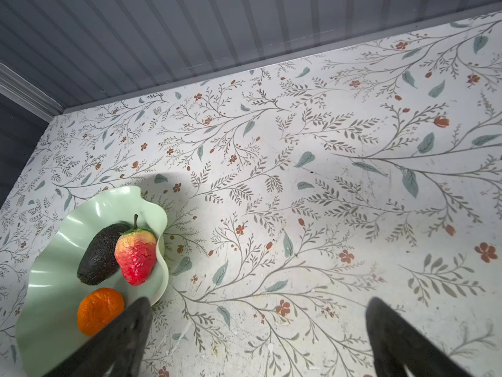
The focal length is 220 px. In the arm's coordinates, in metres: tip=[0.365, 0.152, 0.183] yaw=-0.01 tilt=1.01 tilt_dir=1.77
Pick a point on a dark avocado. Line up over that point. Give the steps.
Dark avocado: at (97, 265)
Where the gripper would land: (305, 312)
Gap right in the image ≈ -0.276 m
Gap up in the image ≈ 0.056 m
Image right, in the arm's axes = (cos(yaw), sin(yaw)) = (cos(-0.01), sin(-0.01)) = (1.000, -0.010)
Image up, in the arm's axes = (-sin(yaw), cos(yaw)) = (0.010, 1.000)
Move = gap right × image right + gap up × image up = -0.276 × (1.000, -0.010) + 0.056 × (0.010, 1.000) = (-0.275, 0.059) m
Goal = tip + move = (0.365, 0.152) + (-0.275, 0.059) = (0.090, 0.211) m
Distance to move = √((-0.275)² + 0.059²) = 0.281 m
Lined up before the move (within 0.02 m)? 0.281 ≥ 0.02, so no
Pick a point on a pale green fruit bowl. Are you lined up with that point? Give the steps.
Pale green fruit bowl: at (48, 335)
Where the gripper would land: (305, 312)
Gap right in the image ≈ -0.327 m
Gap up in the image ≈ -0.022 m
Image right, in the arm's axes = (cos(yaw), sin(yaw)) = (cos(-0.01), sin(-0.01)) = (1.000, -0.010)
Image up, in the arm's axes = (-sin(yaw), cos(yaw)) = (0.010, 1.000)
Move = gap right × image right + gap up × image up = -0.327 × (1.000, -0.010) + (-0.022) × (0.010, 1.000) = (-0.327, -0.019) m
Goal = tip + move = (0.365, 0.152) + (-0.327, -0.019) = (0.038, 0.133) m
Distance to move = √((-0.327)² + (-0.019)²) = 0.328 m
Lined up (within 0.02 m)? 0.328 ≥ 0.02, so no
